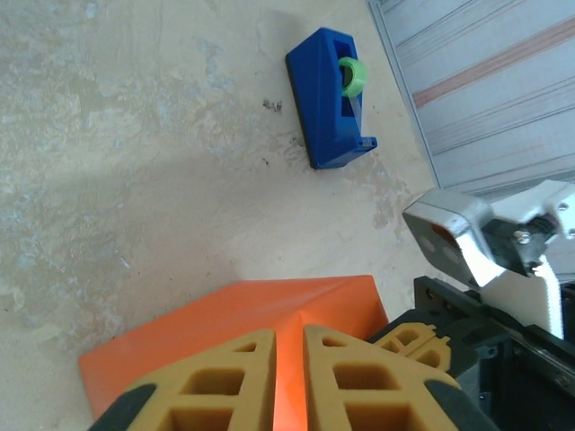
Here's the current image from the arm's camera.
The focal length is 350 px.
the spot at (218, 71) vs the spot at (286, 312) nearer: the spot at (286, 312)
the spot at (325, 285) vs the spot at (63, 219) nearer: the spot at (325, 285)
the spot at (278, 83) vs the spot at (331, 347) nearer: the spot at (331, 347)
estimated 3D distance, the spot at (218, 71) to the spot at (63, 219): 215 millimetres
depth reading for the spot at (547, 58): 568 millimetres
